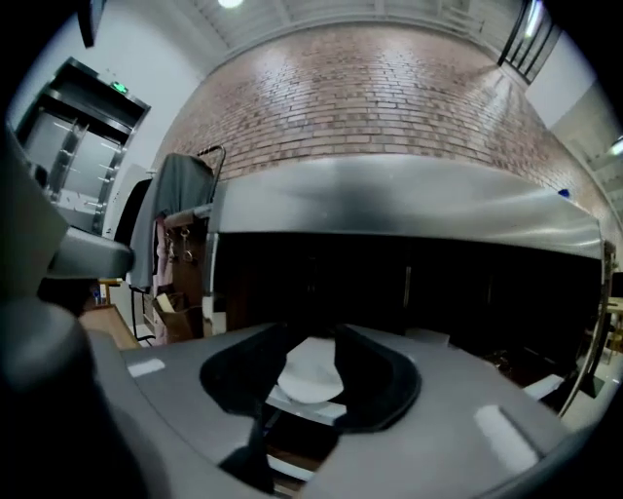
The point at (322, 112) sits 0.69 m from the camera.
When the point at (430, 332) and the point at (329, 170) are compared by camera distance, the farther is the point at (430, 332).
The distance between the lens and the point at (421, 163) is 0.10 m.
In camera coordinates, the point at (196, 173) has a depth of 0.53 m.
